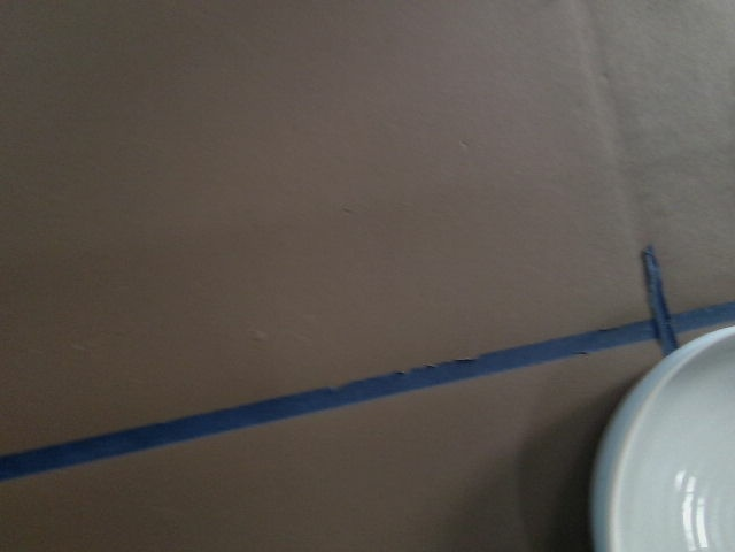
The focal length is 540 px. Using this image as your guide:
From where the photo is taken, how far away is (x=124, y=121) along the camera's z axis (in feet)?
0.819

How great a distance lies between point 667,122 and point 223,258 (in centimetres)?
24.0

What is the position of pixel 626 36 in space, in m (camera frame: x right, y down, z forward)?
(0.140, -0.135, 0.291)

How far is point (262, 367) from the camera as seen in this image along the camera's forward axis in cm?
24.6

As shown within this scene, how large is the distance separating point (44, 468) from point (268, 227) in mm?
141

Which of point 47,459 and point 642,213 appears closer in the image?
point 47,459

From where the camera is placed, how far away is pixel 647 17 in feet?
0.965

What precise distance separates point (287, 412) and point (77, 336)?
3.88 inches

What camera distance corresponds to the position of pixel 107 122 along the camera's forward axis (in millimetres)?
249

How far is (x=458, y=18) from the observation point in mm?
280

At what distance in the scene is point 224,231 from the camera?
254 mm

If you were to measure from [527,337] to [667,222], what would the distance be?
0.098m

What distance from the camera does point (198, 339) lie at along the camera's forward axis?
0.247 metres

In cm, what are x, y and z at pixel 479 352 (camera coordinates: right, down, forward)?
(5.4, 3.2, 25.9)

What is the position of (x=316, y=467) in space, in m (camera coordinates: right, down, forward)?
(-0.023, 0.081, 0.243)

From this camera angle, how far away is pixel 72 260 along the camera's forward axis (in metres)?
0.241

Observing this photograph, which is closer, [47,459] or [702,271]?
[47,459]

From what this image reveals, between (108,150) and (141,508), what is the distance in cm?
16.0

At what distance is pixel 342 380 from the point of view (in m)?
0.249

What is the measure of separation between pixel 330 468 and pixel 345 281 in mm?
86
